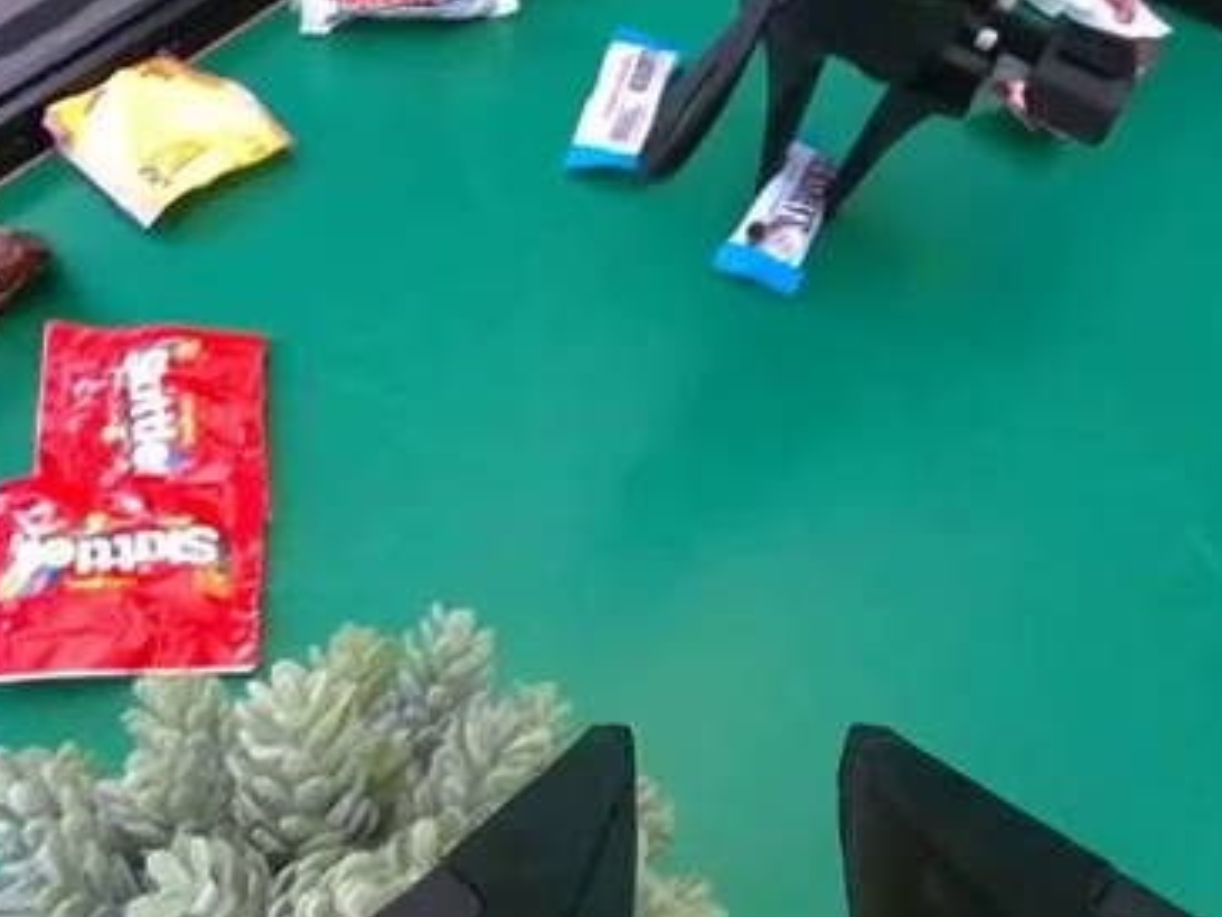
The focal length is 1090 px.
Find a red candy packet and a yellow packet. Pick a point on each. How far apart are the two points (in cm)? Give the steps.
Red candy packet: at (112, 572), depth ≈ 31.8 cm
Yellow packet: at (166, 125), depth ≈ 41.9 cm
Difference in the image plane ≈ 17.6 cm
Depth difference = 41.9 − 31.8 = 10.1 cm
Total distance = √(difference in the image plane² + depth difference²) = √(17.6² + 10.1²) = 20.3 cm
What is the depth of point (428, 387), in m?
0.381
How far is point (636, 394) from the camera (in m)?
0.388
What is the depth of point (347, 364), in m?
0.383
